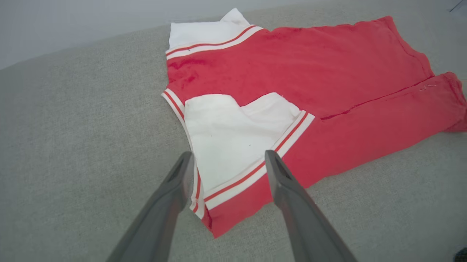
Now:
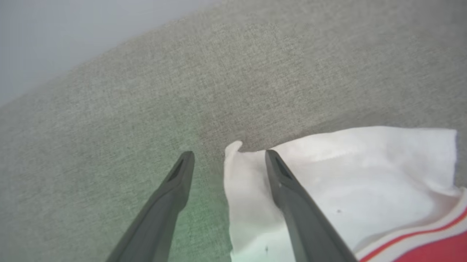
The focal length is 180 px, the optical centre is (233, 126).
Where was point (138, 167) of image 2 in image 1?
[147, 60]
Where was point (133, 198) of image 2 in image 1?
[143, 71]
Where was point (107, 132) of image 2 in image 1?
[133, 50]
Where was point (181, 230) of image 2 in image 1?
[165, 80]
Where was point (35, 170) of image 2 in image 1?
[91, 66]
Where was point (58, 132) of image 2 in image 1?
[108, 52]
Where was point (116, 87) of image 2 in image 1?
[139, 38]
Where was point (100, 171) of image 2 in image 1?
[128, 63]
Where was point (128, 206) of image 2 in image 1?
[140, 73]
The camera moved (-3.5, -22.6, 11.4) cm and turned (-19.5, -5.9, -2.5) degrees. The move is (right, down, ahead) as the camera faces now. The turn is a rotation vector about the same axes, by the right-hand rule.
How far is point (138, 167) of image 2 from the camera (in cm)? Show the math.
Same point in image 1: (147, 60)
Lens distortion: small
Without the rotation = (147, 60) rotated by (19.5, 5.9, 2.5) degrees = (158, -22)
Disparity in y = -22 − 167 = -189 px
Pixels from centre = -22 − 126 = -148 px
Depth = (focal length × move down − pixels from centre × move ahead) ÷ disparity = (180 × (-22.6) − (-148) × 11.4) ÷ (-189) = (-4068 − (-1687.2)) ÷ (-189) = -2380.8 ÷ (-189) = 12.6 cm
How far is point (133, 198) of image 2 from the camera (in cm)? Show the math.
Same point in image 1: (143, 71)
Lens distortion: small
Without the rotation = (143, 71) rotated by (19.5, 5.9, 2.5) degrees = (155, -6)
Disparity in y = -6 − 198 = -204 px
Pixels from centre = -6 − 126 = -132 px
Depth = (focal length × move down − pixels from centre × move ahead) ÷ disparity = (180 × (-22.6) − (-132) × 11.4) ÷ (-204) = (-4068 − (-1504.8)) ÷ (-204) = -2563.2 ÷ (-204) = 12.6 cm
